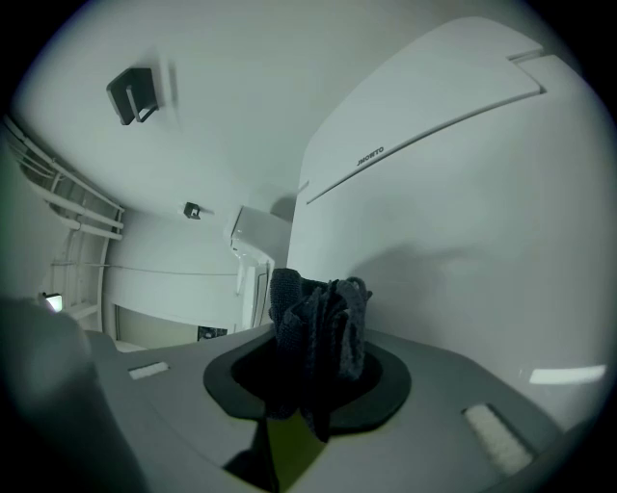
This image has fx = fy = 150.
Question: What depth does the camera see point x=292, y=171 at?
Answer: I'd say 57.6 centimetres.

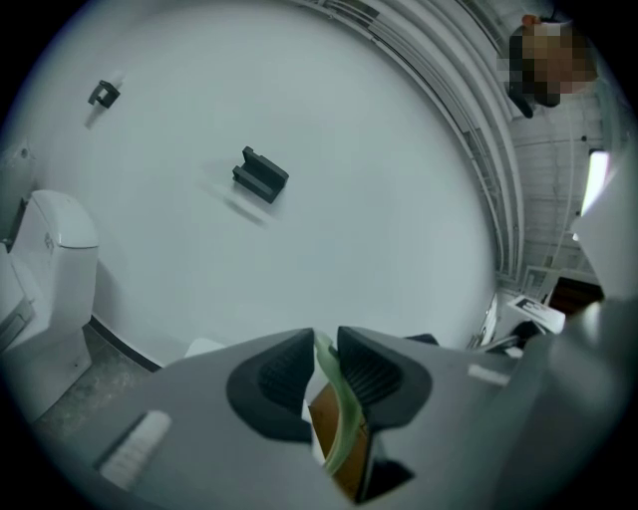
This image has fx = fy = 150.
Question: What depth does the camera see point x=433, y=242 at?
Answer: I'd say 86.5 centimetres.

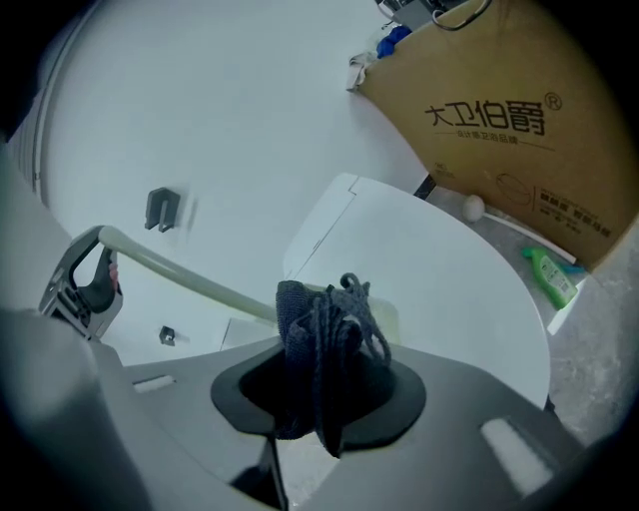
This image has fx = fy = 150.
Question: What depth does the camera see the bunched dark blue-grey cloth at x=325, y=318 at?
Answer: I'd say 8.1 centimetres.

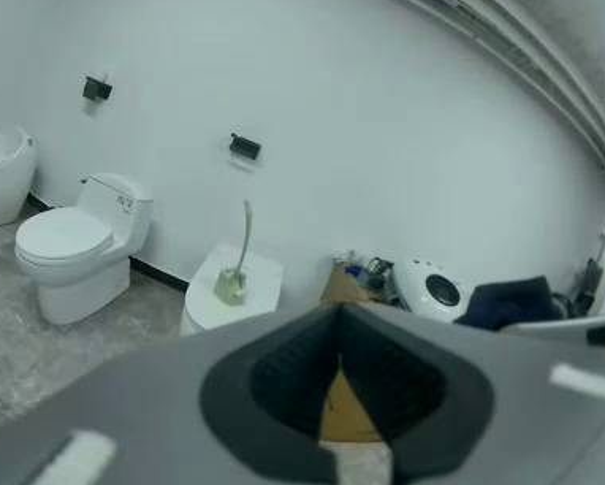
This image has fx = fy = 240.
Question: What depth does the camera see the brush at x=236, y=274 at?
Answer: I'd say 98.0 centimetres.

